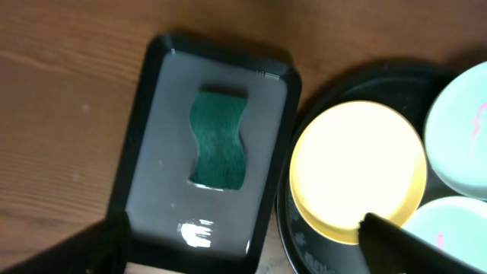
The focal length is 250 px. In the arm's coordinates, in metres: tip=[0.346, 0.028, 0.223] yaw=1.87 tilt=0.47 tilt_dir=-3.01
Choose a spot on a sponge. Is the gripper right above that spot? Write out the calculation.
Sponge: pixel (219, 141)
Where the gripper would land: (229, 166)
Error right in the picture ≈ -0.013 m
Error up in the picture ≈ 0.030 m
Picture right, in the arm's axes = (cos(yaw), sin(yaw)) = (cos(1.87), sin(1.87)) = (-0.295, 0.956)
Picture up, in the arm's axes = (-sin(yaw), cos(yaw)) = (-0.956, -0.295)
Move = error right * picture right + error up * picture up = -0.013 * (-0.295, 0.956) + 0.030 * (-0.956, -0.295) = (-0.025, -0.021) m
Target = tip + move = (0.346, 0.028) + (-0.025, -0.021) = (0.321, 0.007) m
Length of the move = sqrt((-0.025)^2 + (-0.021)^2) = 0.033 m
Lined up (within 0.02 m)? 0.033 >= 0.02, so no
